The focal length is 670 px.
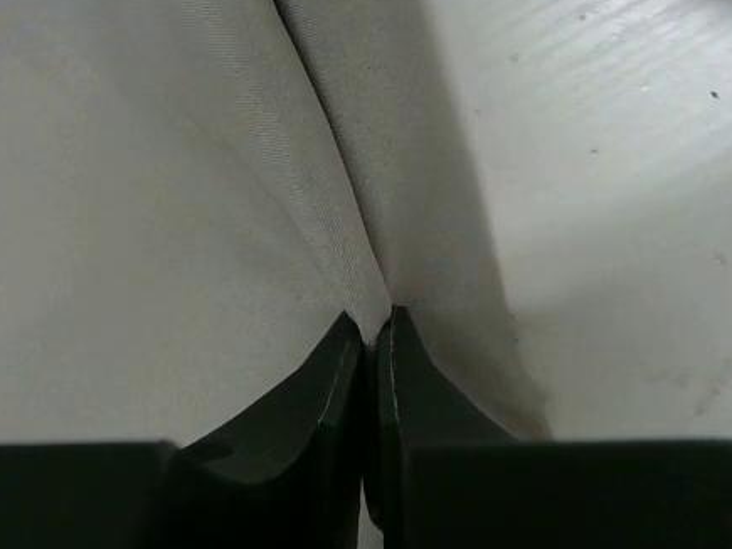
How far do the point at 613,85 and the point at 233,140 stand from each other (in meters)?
0.097

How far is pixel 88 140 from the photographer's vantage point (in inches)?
8.09

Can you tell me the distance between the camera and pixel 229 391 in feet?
0.671

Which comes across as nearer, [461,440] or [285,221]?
[461,440]

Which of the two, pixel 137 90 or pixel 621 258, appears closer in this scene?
pixel 621 258

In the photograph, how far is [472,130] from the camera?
15.8 cm

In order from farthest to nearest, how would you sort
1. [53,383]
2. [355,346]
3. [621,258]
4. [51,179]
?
[53,383]
[51,179]
[621,258]
[355,346]

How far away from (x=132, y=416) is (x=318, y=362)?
14.0 cm

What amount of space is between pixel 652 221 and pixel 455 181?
0.152 feet

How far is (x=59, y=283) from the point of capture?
225mm

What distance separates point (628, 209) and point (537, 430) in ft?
0.195

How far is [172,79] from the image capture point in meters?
0.182

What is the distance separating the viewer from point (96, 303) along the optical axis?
220 mm

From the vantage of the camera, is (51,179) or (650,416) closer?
(650,416)

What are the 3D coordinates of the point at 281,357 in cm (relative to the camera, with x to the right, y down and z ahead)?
(-2.4, 2.3, 19.2)

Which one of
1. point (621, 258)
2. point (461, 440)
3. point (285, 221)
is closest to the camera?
point (461, 440)

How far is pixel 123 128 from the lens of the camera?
0.198 meters

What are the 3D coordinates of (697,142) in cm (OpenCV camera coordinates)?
(7.1, -2.8, 13.8)

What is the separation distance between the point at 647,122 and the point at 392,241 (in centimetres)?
6.5

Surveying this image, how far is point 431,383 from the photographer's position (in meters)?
0.098

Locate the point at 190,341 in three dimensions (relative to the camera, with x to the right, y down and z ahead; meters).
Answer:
(-0.053, 0.020, 0.206)

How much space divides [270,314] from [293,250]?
22mm

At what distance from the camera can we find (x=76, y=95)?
203 millimetres
